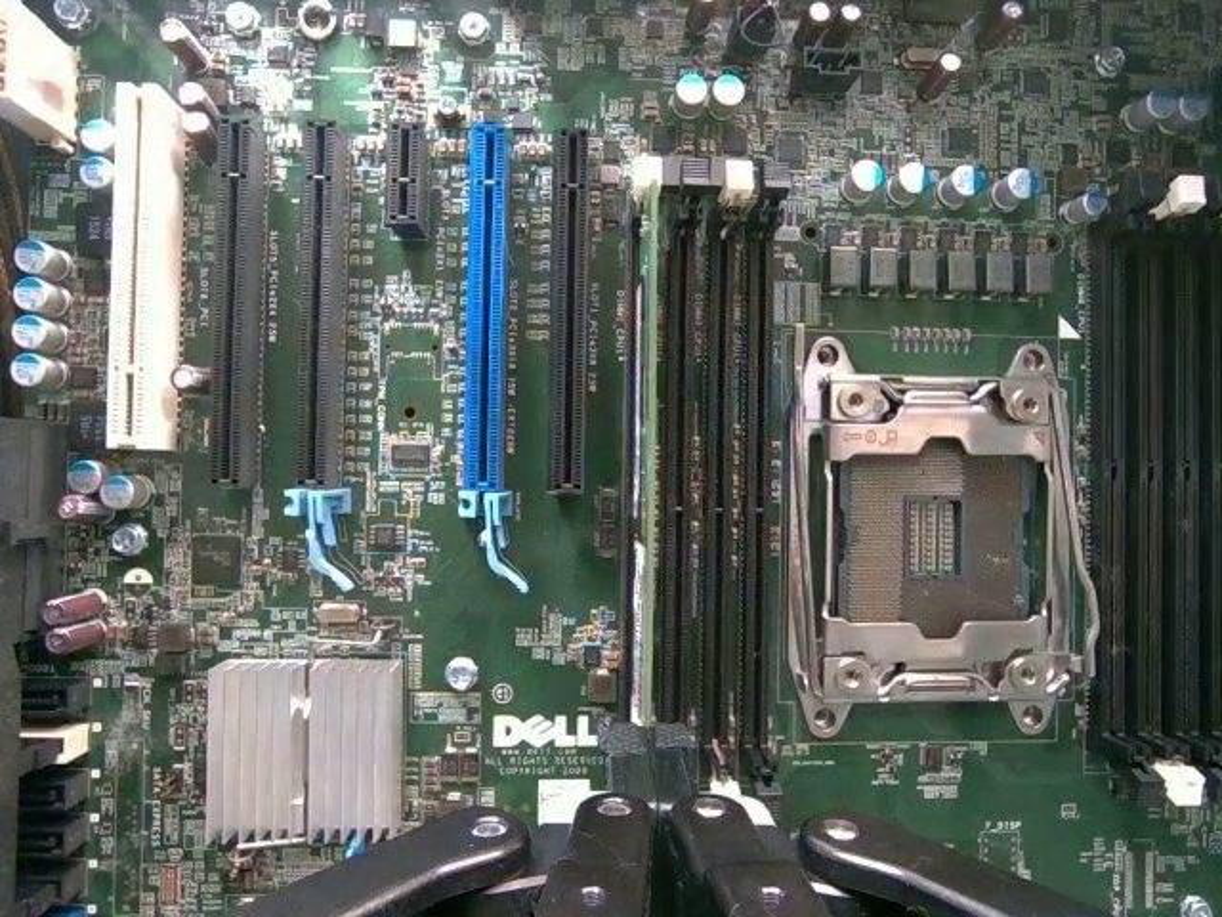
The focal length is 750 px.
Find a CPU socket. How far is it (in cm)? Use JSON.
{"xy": [930, 501], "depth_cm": 19.6}
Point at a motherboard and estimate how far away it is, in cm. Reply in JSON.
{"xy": [524, 392], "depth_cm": 19.3}
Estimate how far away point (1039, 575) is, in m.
0.198
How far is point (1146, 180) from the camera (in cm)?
18.7
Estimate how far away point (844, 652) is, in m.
0.191
